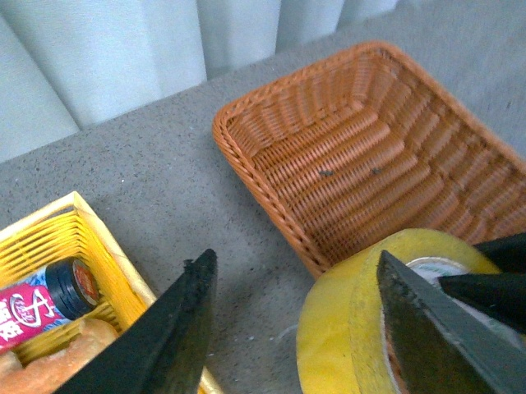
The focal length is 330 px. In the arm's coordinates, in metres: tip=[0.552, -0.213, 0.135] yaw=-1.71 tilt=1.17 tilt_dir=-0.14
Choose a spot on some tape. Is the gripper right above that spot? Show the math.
Tape: pixel (340, 340)
Spot straight below the gripper: (266, 377)
Error right in the image ≈ 0.023 m
Error up in the image ≈ -0.012 m (measured parallel to the ground, though from here the point appears above the landing spot)
Image right, in the arm's axes = (cos(yaw), sin(yaw)) = (cos(-1.71), sin(-1.71)) = (-0.139, -0.990)
Image up, in the arm's axes = (-sin(yaw), cos(yaw)) = (0.990, -0.139)
Move = error right × image right + error up × image up = 0.023 × (-0.139, -0.990) + (-0.012) × (0.990, -0.139) = (-0.015, -0.021) m
Goal = tip + move = (0.552, -0.213) + (-0.015, -0.021) = (0.537, -0.234) m
Distance to move = √((-0.015)² + (-0.021)²) = 0.026 m
Lined up (within 0.02 m)? 0.026 ≥ 0.02, so no
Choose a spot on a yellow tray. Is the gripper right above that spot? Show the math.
Yellow tray: pixel (62, 230)
Spot straight below the gripper: (266, 377)
Error right in the image ≈ -0.168 m
Error up in the image ≈ 0.093 m
Image right, in the arm's axes = (cos(yaw), sin(yaw)) = (cos(-1.71), sin(-1.71)) = (-0.139, -0.990)
Image up, in the arm's axes = (-sin(yaw), cos(yaw)) = (0.990, -0.139)
Move = error right × image right + error up × image up = -0.168 × (-0.139, -0.990) + 0.093 × (0.990, -0.139) = (0.115, 0.153) m
Goal = tip + move = (0.552, -0.213) + (0.115, 0.153) = (0.667, -0.060) m
Distance to move = √(0.115² + 0.153²) = 0.191 m
Lined up (within 0.02 m)? 0.191 ≥ 0.02, so no
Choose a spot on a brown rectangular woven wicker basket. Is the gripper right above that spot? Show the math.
Brown rectangular woven wicker basket: pixel (355, 151)
Spot straight below the gripper: (266, 377)
Error right in the image ≈ 0.099 m
Error up in the image ≈ 0.224 m
Image right, in the arm's axes = (cos(yaw), sin(yaw)) = (cos(-1.71), sin(-1.71)) = (-0.139, -0.990)
Image up, in the arm's axes = (-sin(yaw), cos(yaw)) = (0.990, -0.139)
Move = error right × image right + error up × image up = 0.099 × (-0.139, -0.990) + 0.224 × (0.990, -0.139) = (0.208, -0.129) m
Goal = tip + move = (0.552, -0.213) + (0.208, -0.129) = (0.760, -0.342) m
Distance to move = √(0.208² + (-0.129)²) = 0.245 m
Lined up (within 0.02 m)? 0.245 ≥ 0.02, so no
